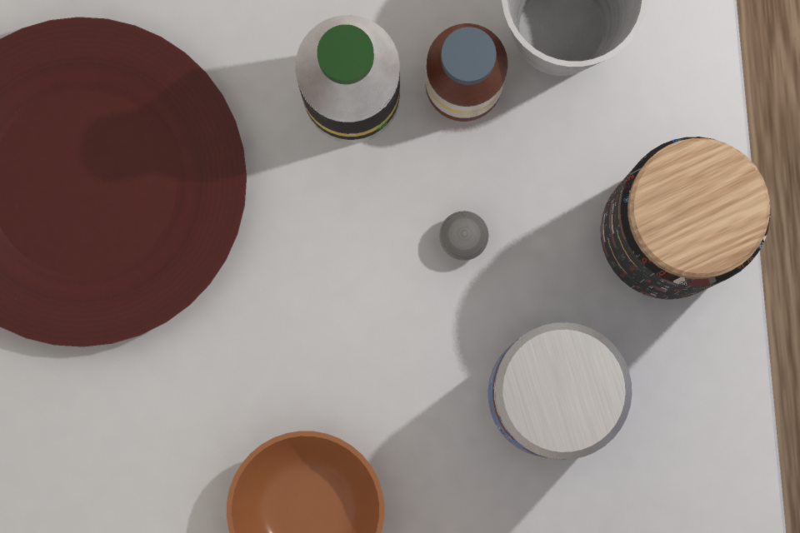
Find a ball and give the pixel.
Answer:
[463,236]

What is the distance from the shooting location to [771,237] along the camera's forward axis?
214.5 cm

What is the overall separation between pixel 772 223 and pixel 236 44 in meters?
0.950

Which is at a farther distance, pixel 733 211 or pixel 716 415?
pixel 716 415

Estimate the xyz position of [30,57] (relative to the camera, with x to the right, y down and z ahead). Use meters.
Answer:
(-0.218, -0.123, 1.305)

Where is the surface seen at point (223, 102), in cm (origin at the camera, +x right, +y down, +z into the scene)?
(-10.3, -9.7, 130.1)

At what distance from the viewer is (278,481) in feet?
4.246

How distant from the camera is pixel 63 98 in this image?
1.311 m

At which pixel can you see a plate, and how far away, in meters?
[110, 181], 1.307 meters

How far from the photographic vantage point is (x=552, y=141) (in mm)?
1313

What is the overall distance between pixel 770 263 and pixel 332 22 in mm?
1024

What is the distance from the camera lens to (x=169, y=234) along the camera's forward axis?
1.303 m

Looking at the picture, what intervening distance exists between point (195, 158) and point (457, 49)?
0.184 metres

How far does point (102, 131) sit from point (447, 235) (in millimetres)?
214

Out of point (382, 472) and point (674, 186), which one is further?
point (382, 472)

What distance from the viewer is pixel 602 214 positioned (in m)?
1.310

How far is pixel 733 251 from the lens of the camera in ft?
3.812

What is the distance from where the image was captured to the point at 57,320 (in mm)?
1293
